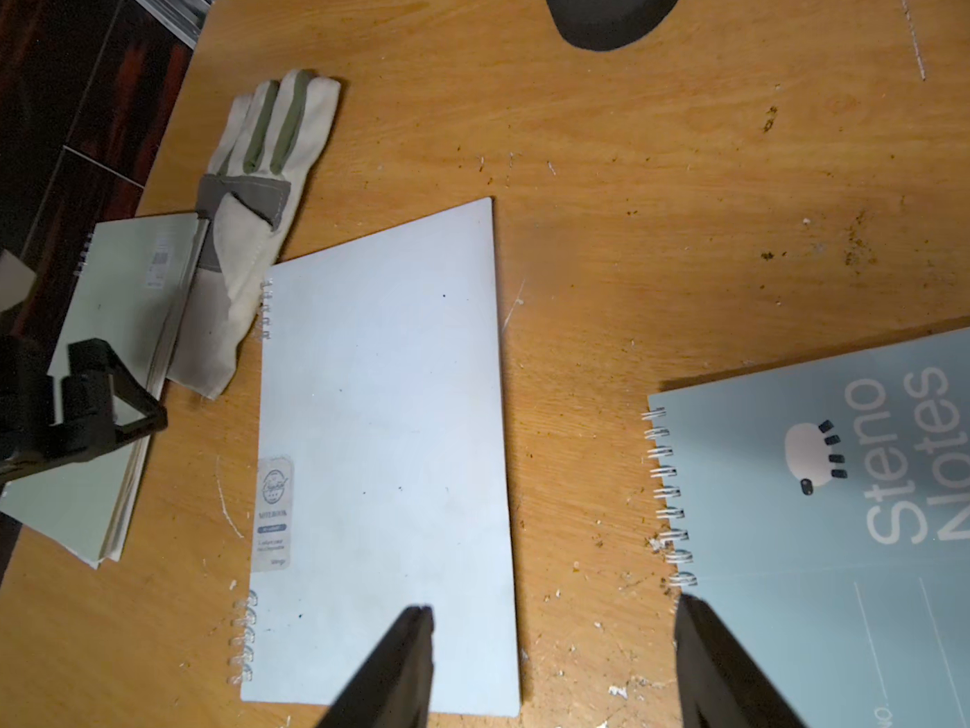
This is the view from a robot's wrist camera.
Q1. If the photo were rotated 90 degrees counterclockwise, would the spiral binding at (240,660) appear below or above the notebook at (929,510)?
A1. Below.

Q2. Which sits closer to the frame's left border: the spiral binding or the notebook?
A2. The spiral binding.

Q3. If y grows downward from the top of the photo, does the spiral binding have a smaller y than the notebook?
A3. No.

